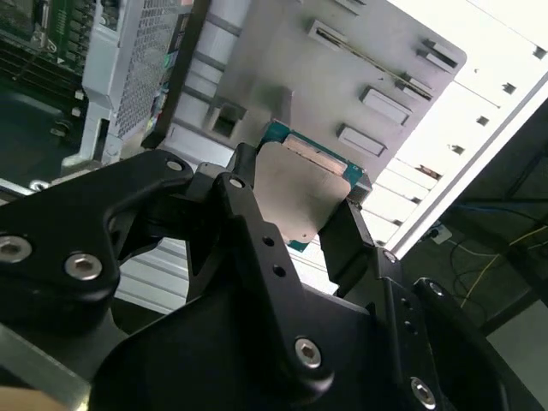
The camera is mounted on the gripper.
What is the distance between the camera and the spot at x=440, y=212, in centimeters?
About 44.7 centimeters.
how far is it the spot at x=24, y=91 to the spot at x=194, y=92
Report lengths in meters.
About 0.185 meters.
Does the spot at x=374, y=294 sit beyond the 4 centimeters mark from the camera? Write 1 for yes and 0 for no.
1
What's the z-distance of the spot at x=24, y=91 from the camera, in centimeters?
About 36.8 centimeters.
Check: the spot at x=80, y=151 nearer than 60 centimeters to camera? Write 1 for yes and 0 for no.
1
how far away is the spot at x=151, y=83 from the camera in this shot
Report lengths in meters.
About 0.299 meters.
